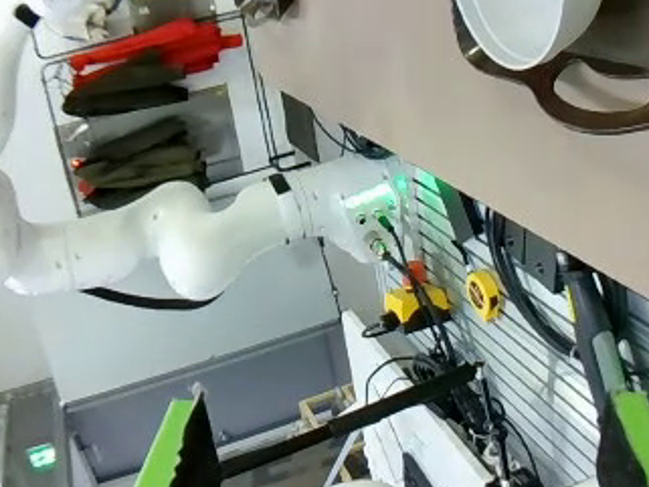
Q: Measure the spot at pixel (x=607, y=120) to the spot at pixel (x=1, y=388), straight line. Measure in m.
A: 5.16 m.
Q: Measure the spot at pixel (x=411, y=65) to the spot at pixel (x=308, y=209), straight line. Measure in m.
A: 0.52 m.
Q: Measure the spot at pixel (x=162, y=108) to the spot at pixel (x=87, y=199), straight line. Measure in m.
A: 0.70 m.
Q: Is the spot at pixel (x=162, y=108) at less than 6.5 m from the camera?
A: Yes.
Q: depth check: the spot at pixel (x=1, y=388) vs the spot at pixel (x=389, y=334), which is farther
A: The spot at pixel (x=1, y=388).
Q: Which sits in front relative to the camera, the spot at pixel (x=411, y=65) or the spot at pixel (x=607, y=120)?
A: The spot at pixel (x=607, y=120).
Q: Estimate how far from the lens the spot at pixel (x=308, y=209) is. Measure in m.
A: 1.14 m.
Q: The spot at pixel (x=87, y=199): less than 2 m from camera?
A: No.
